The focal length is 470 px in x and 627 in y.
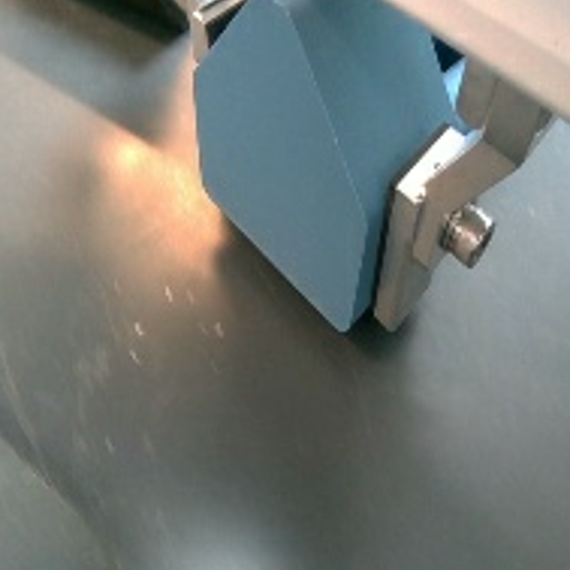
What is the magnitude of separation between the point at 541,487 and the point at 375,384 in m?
0.04

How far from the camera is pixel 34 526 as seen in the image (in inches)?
3.88

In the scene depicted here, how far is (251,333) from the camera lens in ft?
0.46

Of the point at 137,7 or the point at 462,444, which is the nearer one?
the point at 462,444

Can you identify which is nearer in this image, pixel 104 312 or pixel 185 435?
pixel 185 435

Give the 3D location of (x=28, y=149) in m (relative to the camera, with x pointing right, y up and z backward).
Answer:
(-0.100, 0.040, -0.183)

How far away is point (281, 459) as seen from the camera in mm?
121

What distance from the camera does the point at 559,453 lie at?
0.12 m

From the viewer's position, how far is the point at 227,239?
15.9cm

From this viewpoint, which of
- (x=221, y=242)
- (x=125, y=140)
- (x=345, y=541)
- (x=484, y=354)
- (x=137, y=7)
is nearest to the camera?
(x=345, y=541)

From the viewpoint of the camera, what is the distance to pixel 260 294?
147 mm

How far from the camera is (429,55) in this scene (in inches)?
5.08

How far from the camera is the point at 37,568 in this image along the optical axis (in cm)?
9.1

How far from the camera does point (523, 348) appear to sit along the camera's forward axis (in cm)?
13.6

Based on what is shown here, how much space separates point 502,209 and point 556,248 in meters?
0.02

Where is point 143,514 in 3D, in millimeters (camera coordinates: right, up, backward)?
(-35, -43, -115)

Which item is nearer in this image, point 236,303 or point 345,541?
point 345,541

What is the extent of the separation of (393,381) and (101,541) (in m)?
0.08

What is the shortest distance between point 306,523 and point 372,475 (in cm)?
1.9

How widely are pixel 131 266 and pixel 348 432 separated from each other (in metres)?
0.08

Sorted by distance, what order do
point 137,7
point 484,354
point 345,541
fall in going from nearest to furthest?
point 345,541
point 484,354
point 137,7

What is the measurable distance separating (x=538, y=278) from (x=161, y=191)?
129 millimetres

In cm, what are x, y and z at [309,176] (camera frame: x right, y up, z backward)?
(0.6, 2.1, -12.2)
